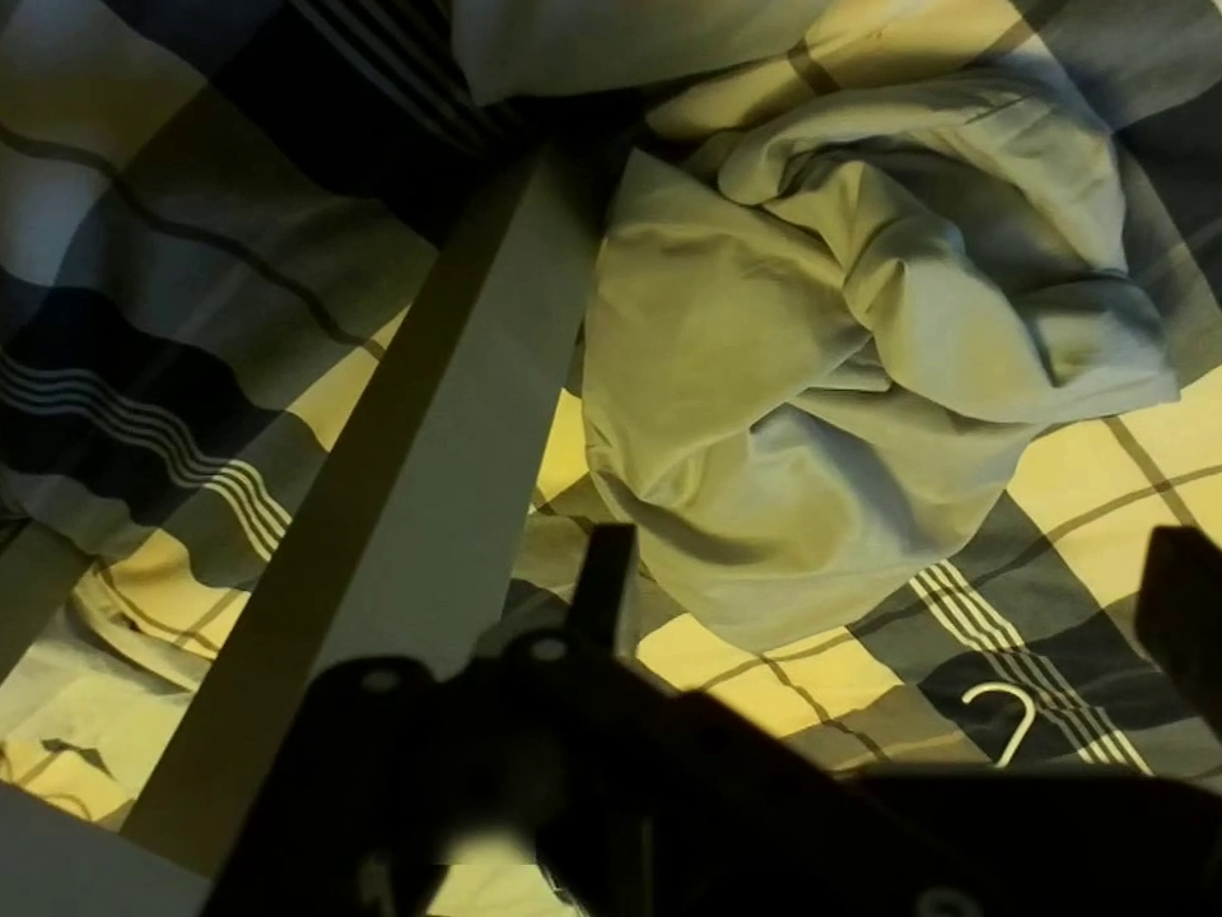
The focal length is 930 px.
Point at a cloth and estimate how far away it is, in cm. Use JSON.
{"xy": [868, 310], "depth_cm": 39.3}
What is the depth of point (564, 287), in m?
0.405
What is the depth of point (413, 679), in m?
0.108
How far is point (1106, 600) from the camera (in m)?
0.625
